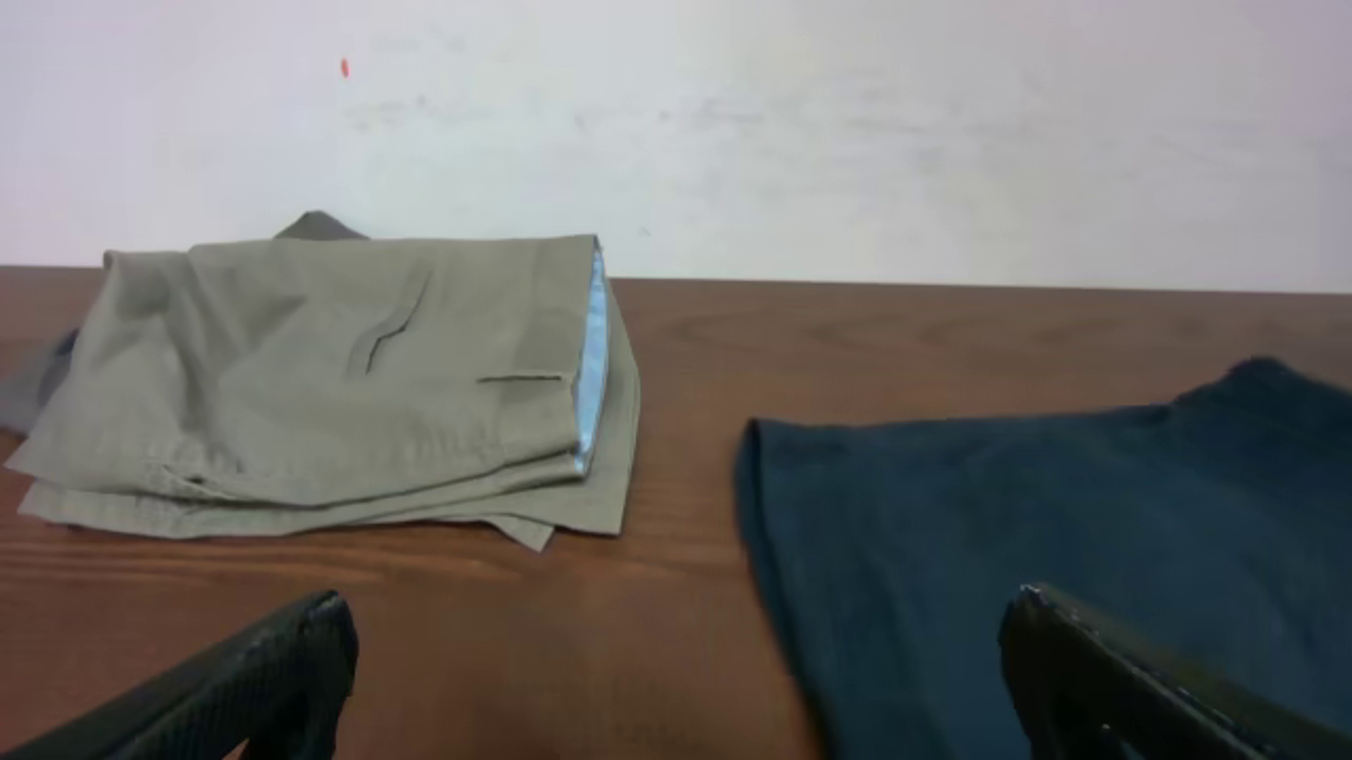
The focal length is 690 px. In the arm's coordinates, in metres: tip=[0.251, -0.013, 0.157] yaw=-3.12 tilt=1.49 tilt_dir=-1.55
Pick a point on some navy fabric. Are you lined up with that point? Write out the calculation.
Navy fabric: at (1167, 507)
Where the gripper would land if it went straight down: below the picture
Offset right in the picture ≈ 0.268 m
Offset up in the picture ≈ 0.211 m
Picture right, in the arm's axes = (cos(yaw), sin(yaw)) = (cos(-3.12), sin(-3.12)) = (-1.000, -0.022)
Picture up, in the arm's axes = (-sin(yaw), cos(yaw)) = (0.022, -1.000)
Move = offset right × picture right + offset up × picture up = 0.268 × (-1.000, -0.022) + 0.211 × (0.022, -1.000) = (-0.263, -0.217) m
New position = tip + move = (0.251, -0.013) + (-0.263, -0.217) = (-0.012, -0.230) m
Distance to move = √((-0.263)² + (-0.217)²) = 0.341 m
Lined up (within 0.02 m)? 0.341 ≥ 0.02, so no
